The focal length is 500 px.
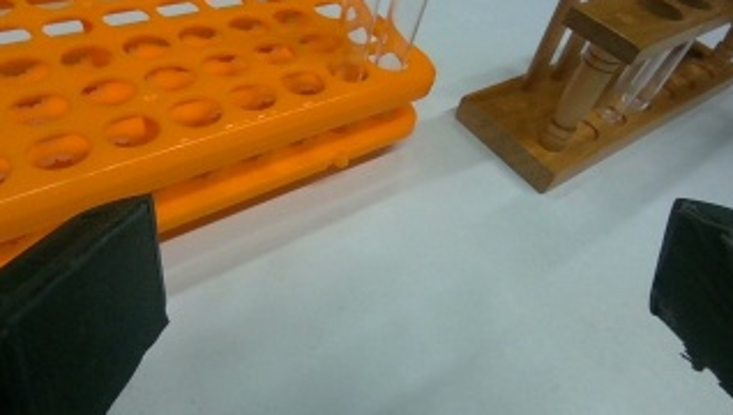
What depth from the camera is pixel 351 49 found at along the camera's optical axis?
203 millimetres

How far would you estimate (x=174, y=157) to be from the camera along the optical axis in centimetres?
16.6

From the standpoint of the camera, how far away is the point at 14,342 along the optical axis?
0.180 ft

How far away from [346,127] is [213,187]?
0.065 m

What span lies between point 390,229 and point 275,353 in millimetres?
76

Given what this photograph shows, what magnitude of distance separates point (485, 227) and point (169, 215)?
5.42 inches

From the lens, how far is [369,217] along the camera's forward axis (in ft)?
0.737

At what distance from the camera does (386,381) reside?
177 mm

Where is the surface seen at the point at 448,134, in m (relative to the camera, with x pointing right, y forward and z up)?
(0.045, 0.274, 0.040)

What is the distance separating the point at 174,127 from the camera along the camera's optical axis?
0.169 metres

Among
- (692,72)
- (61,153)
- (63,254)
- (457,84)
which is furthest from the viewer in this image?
(692,72)

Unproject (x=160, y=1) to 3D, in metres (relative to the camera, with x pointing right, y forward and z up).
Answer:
(-0.092, 0.218, 0.092)

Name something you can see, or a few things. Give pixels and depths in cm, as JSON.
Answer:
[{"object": "orange rack", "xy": [104, 114], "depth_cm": 16.8}]

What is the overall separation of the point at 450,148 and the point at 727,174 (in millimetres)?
176

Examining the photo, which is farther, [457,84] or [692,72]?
[692,72]

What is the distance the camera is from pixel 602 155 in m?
0.280

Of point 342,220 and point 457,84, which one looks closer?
point 342,220

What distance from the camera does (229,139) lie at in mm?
175
